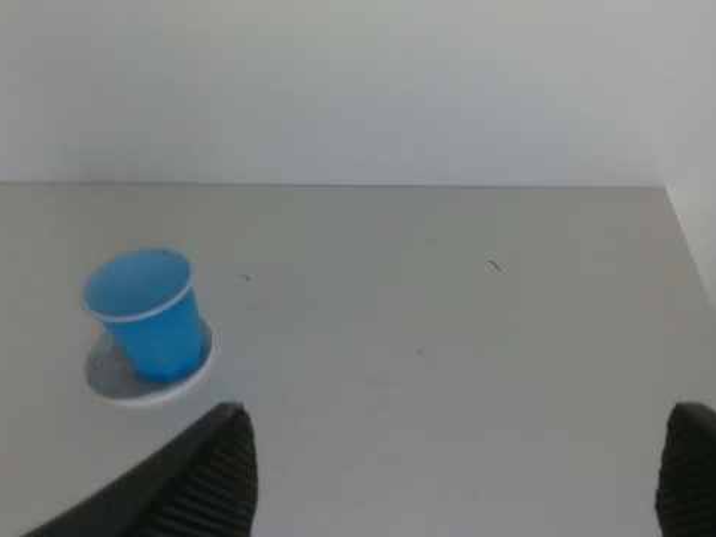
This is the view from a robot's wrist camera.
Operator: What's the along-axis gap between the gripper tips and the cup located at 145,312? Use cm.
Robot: 27.8 cm
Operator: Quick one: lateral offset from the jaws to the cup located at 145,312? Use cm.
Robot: 17.8 cm to the left
